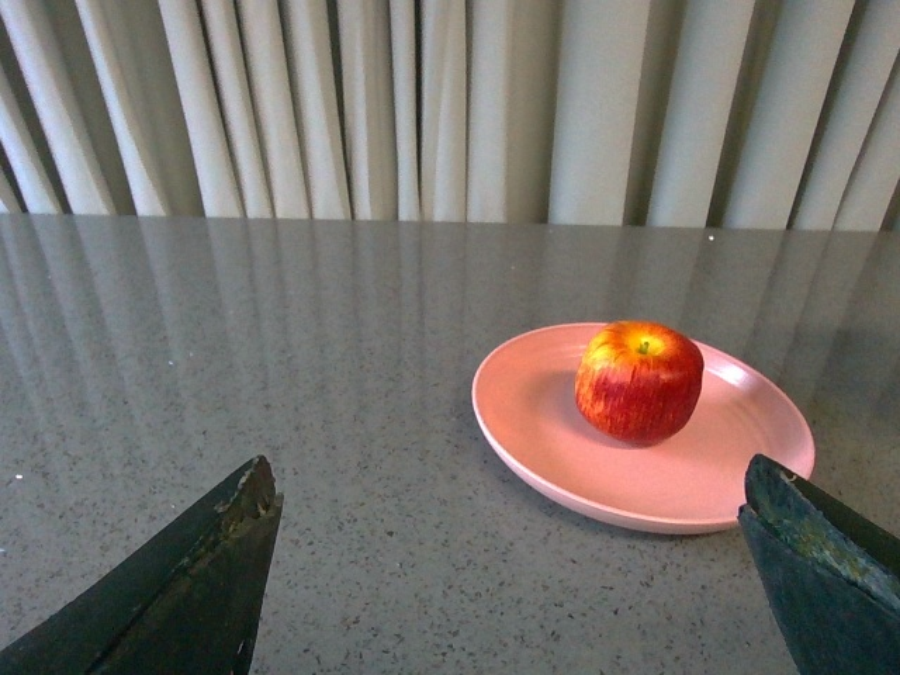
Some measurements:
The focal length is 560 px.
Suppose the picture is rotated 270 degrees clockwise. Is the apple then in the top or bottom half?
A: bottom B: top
B
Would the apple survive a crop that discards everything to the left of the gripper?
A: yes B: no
A
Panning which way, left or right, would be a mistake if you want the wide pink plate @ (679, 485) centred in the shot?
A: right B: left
B
